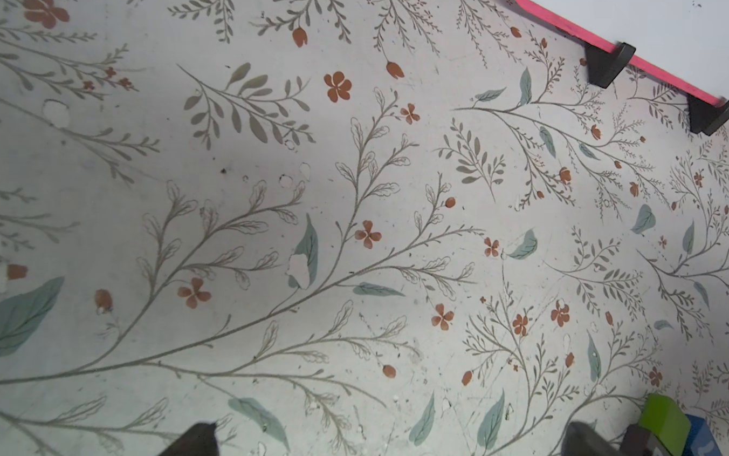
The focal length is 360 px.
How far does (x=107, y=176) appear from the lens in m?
0.171

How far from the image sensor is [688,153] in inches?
12.28

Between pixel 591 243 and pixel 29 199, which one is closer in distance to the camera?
pixel 29 199

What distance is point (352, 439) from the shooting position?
182mm

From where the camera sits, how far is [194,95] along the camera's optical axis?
187 millimetres

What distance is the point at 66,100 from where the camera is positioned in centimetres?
17.1

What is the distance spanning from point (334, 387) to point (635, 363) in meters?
0.232

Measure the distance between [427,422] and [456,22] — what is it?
241mm

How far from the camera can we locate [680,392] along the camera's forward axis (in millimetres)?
261

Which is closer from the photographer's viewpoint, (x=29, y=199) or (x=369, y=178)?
(x=29, y=199)

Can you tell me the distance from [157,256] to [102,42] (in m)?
0.094

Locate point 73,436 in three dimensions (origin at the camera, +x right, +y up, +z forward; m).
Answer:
(-0.112, -0.076, 0.153)

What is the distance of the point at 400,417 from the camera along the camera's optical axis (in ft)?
0.626

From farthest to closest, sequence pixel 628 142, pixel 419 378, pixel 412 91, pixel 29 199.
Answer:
pixel 628 142, pixel 412 91, pixel 419 378, pixel 29 199

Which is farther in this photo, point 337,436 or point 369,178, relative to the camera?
point 369,178

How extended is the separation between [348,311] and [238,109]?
11.1cm

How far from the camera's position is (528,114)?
25.5 cm

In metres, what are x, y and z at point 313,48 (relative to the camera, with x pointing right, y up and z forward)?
(-0.027, 0.094, 0.210)

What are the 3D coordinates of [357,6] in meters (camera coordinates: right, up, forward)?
(-0.003, 0.125, 0.224)

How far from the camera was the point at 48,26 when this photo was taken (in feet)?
0.570

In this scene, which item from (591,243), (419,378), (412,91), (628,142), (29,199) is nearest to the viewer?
(29,199)

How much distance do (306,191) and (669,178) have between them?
32.3 cm

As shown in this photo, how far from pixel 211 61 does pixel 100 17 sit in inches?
1.81
